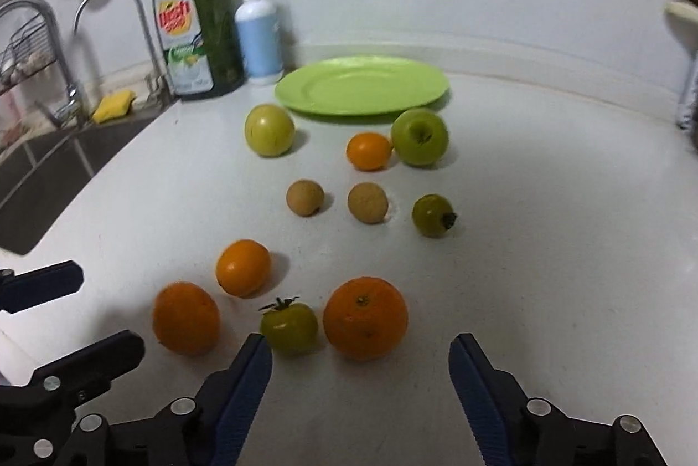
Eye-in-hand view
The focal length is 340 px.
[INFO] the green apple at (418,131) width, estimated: 4.8 cm
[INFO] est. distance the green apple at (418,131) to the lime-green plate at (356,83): 21.7 cm
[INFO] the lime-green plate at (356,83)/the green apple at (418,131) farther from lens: the lime-green plate
